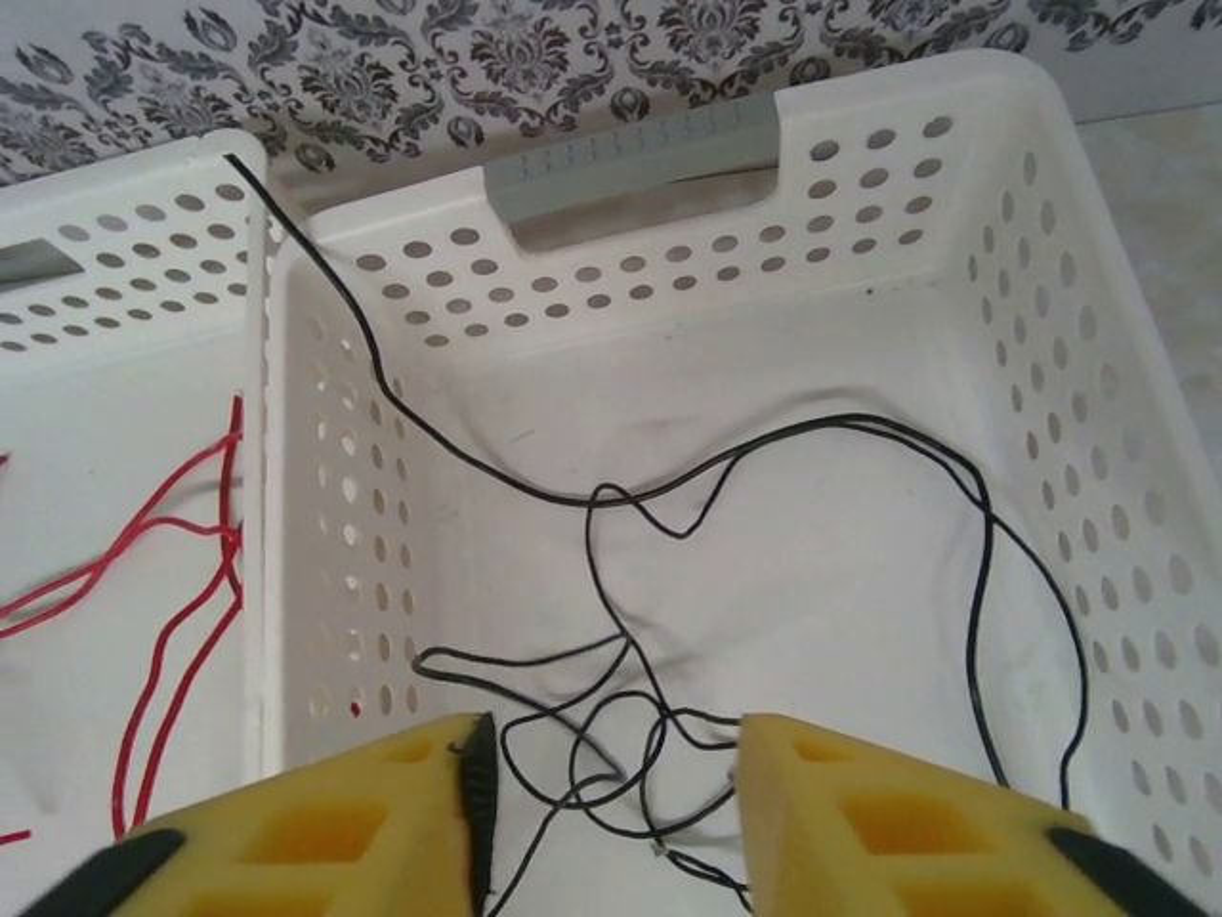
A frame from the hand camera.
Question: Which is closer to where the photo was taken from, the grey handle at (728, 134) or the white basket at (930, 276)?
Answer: The grey handle is closer to the camera.

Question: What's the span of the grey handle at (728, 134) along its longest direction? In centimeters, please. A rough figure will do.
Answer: Probably 8 centimeters.

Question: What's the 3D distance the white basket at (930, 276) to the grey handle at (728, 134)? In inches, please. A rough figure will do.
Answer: Close to 4 inches.

